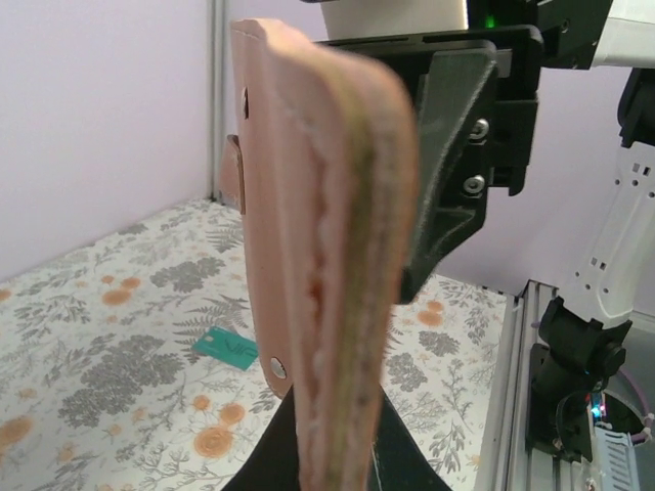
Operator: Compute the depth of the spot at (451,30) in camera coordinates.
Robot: 162 mm
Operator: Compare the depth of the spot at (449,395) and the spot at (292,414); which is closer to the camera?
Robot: The spot at (292,414)
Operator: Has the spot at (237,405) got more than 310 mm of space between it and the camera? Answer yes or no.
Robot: Yes
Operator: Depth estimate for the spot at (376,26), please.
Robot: 164 mm
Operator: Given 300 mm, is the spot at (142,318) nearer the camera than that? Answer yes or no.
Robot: No
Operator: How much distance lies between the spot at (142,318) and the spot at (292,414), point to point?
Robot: 616 mm
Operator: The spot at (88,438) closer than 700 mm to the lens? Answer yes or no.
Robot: Yes
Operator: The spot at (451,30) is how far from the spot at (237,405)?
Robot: 468 mm
